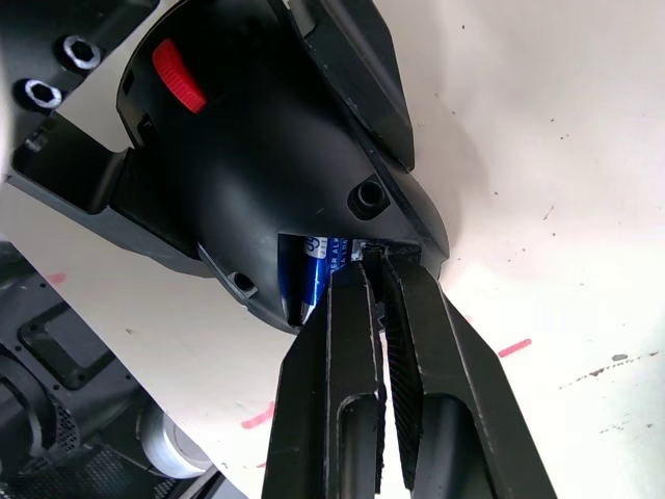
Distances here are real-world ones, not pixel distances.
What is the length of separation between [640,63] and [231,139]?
104mm

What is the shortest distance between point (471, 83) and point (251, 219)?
70 mm

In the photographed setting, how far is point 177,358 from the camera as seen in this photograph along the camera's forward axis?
6.47 inches

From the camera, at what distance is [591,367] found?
0.133 meters

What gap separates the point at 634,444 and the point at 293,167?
0.493ft

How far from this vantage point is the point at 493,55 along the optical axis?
108mm

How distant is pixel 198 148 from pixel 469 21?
0.077m

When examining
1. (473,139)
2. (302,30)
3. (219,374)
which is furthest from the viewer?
(219,374)

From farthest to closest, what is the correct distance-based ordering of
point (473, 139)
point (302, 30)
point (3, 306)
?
point (3, 306)
point (473, 139)
point (302, 30)

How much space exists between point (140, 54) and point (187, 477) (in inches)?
13.60

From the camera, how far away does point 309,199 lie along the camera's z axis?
9.6cm

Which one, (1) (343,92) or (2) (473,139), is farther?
(2) (473,139)

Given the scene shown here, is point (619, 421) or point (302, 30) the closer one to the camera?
point (302, 30)

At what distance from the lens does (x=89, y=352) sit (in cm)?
30.1

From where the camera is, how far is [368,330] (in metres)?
0.069

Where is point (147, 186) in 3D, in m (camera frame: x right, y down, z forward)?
(-0.050, -0.016, 0.108)

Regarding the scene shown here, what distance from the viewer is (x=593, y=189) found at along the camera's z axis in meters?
0.114

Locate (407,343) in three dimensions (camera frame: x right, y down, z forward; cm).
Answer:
(1.2, 1.6, 6.7)

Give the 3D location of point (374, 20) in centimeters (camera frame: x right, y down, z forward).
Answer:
(0.9, -4.8, 8.7)

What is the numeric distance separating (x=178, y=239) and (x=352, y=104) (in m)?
0.058

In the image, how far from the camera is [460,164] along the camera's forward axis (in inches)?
4.62

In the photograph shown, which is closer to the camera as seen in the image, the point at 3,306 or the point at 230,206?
the point at 230,206

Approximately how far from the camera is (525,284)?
127 millimetres
